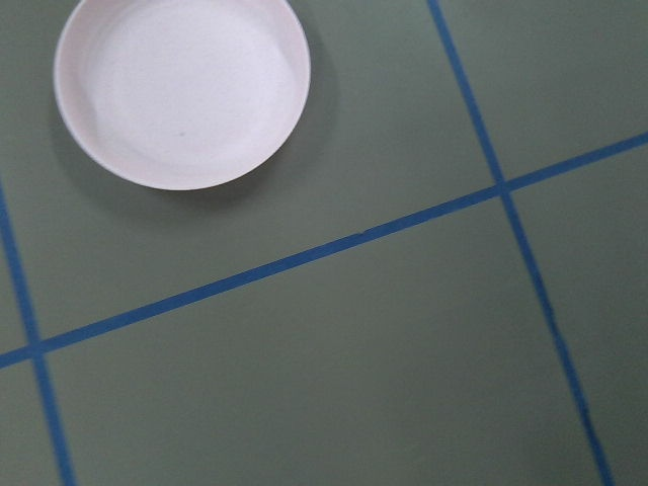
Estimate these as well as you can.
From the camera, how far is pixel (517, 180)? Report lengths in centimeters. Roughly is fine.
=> It's roughly 41 cm from the lens.
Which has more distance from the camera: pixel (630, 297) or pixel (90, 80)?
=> It would be pixel (630, 297).
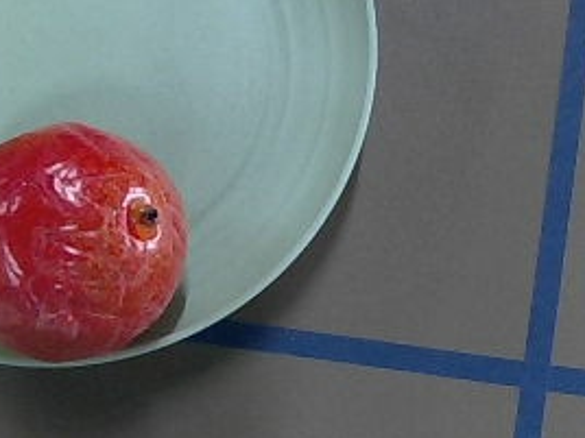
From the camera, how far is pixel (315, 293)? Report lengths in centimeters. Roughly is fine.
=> It's roughly 39 cm from the lens.
